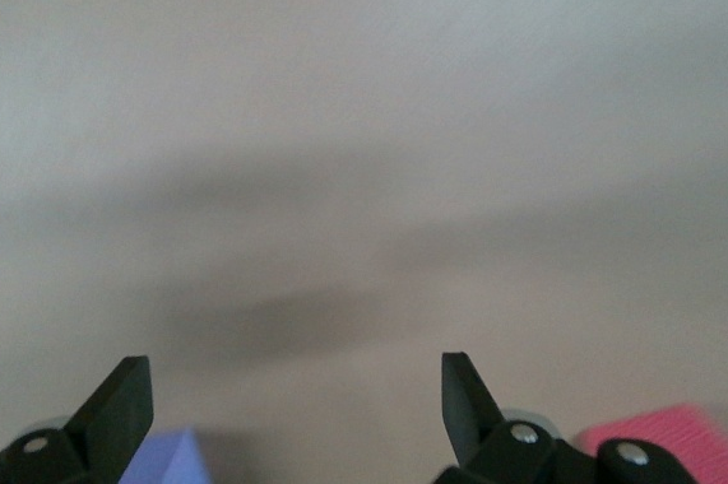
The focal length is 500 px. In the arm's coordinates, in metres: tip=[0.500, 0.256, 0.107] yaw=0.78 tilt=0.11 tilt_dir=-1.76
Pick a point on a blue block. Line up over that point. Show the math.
Blue block: pixel (167, 457)
Where the gripper would land: (326, 252)
Offset right in the picture ≈ -0.092 m
Offset up in the picture ≈ -0.120 m
Picture right, in the arm's axes = (cos(yaw), sin(yaw)) = (cos(0.78), sin(0.78)) = (0.711, 0.703)
Picture up, in the arm's axes = (-sin(yaw), cos(yaw)) = (-0.703, 0.711)
Move = offset right × picture right + offset up × picture up = -0.092 × (0.711, 0.703) + (-0.120) × (-0.703, 0.711) = (0.019, -0.150) m
New position = tip + move = (0.500, 0.256) + (0.019, -0.150) = (0.519, 0.106) m
Length of the move = √(0.019² + (-0.150)²) = 0.151 m
Lined up before the move (within 0.02 m)? 0.151 ≥ 0.02, so no
